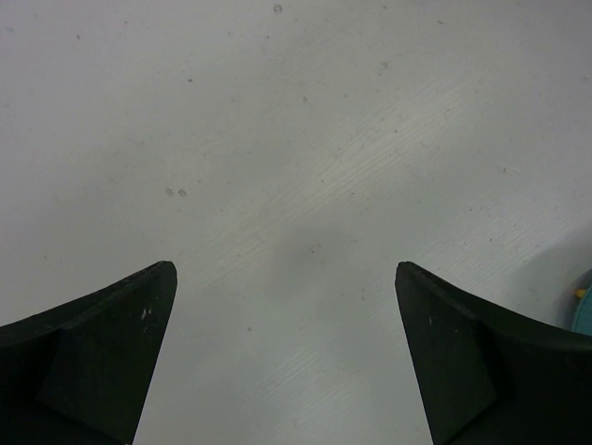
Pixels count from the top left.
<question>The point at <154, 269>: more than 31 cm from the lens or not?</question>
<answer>No.</answer>
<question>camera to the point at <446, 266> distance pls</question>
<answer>31.1 cm.</answer>
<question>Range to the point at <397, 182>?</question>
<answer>31.3 cm.</answer>
